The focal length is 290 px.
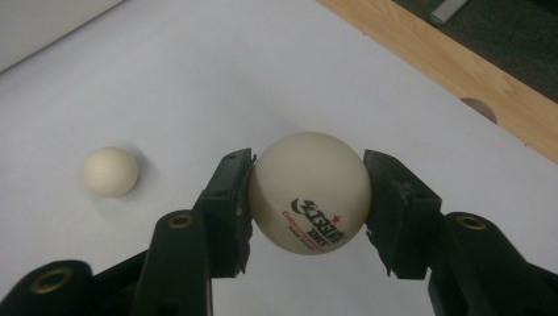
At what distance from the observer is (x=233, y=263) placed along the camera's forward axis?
0.08 m

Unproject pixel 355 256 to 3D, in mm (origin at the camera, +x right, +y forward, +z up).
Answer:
(64, 236, -81)

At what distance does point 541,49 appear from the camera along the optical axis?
48.39 inches

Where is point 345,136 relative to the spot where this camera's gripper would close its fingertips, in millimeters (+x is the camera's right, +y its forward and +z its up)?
(56, 165, 27)

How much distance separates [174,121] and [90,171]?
0.09 meters

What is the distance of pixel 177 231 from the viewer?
0.221 ft

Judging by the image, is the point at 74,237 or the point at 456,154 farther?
the point at 456,154

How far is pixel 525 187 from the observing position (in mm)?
271

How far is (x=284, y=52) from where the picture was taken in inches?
12.25

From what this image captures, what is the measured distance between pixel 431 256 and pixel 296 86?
0.24m

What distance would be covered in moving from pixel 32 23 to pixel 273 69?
0.23 meters

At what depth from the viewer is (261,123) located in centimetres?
27.6

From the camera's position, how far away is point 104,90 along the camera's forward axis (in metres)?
0.28

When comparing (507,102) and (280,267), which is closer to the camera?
(280,267)

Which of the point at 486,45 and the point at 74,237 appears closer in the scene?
the point at 74,237

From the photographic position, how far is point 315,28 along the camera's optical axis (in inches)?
12.91

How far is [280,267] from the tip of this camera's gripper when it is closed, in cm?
14.2

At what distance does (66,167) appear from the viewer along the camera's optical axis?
9.64 inches

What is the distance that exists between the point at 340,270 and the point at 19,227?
0.26 metres

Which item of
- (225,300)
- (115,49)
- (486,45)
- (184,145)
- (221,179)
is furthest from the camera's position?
(486,45)

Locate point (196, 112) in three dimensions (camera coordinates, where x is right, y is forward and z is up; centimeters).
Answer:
(-7.8, 27.5, 4.3)

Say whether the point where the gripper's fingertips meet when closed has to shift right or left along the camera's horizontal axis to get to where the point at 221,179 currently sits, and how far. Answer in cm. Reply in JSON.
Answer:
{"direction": "left", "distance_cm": 2.5}

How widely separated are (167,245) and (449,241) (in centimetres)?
6.3

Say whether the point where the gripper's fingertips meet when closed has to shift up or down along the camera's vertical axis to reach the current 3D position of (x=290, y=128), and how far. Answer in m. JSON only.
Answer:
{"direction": "up", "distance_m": 0.035}

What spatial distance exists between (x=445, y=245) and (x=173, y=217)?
0.216 feet

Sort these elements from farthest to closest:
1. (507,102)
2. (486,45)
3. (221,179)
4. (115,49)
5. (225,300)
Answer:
1. (486,45)
2. (507,102)
3. (115,49)
4. (225,300)
5. (221,179)

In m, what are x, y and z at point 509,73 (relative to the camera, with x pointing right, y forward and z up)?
(0.953, 1.168, 0.348)
